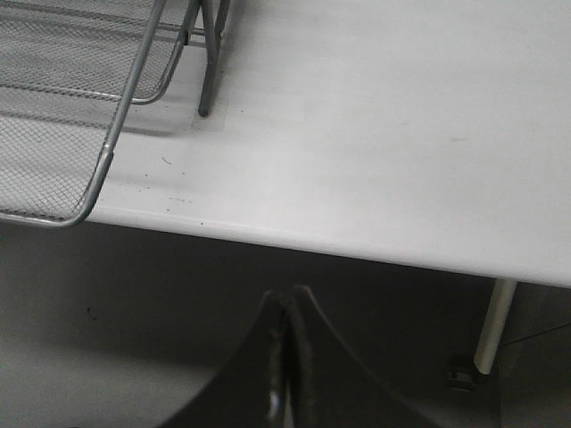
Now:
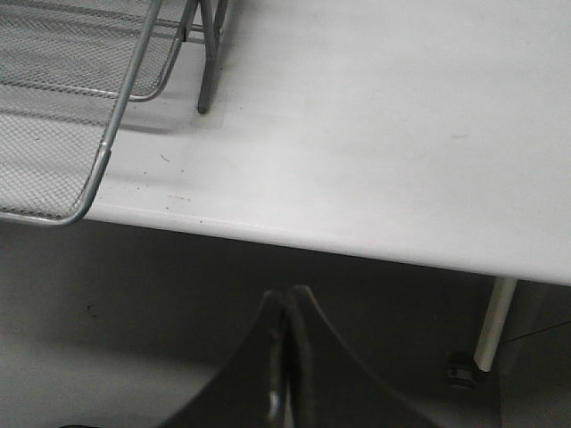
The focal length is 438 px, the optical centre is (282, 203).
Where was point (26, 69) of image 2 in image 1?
[28, 71]
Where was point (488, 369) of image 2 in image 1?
[488, 372]
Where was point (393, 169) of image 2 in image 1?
[392, 172]
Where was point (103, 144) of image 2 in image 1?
[106, 146]
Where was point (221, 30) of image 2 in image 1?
[222, 34]
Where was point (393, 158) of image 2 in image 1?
[393, 161]
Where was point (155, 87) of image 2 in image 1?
[157, 90]
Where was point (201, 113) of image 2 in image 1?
[202, 116]
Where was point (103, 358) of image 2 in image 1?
[102, 361]
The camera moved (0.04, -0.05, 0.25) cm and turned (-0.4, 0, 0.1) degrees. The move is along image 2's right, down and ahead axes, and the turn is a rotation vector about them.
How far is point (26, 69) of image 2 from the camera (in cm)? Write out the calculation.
In image 1: (28, 71)
Lens distortion: small
Corrected for the turn = (28, 71) rotated by (0.4, 0, -0.1) degrees = (27, 68)
Parallax in x = 27 - 26 = 1 px, too small to triangulate
Depth ~ 41.5 cm
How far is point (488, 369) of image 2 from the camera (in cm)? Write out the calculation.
In image 1: (488, 372)
Lens distortion: small
Corrected for the turn = (488, 372) rotated by (0.4, 0, -0.1) degrees = (488, 368)
Parallax in y = 368 - 369 = -1 px, too small to triangulate
Depth ~ 93.1 cm
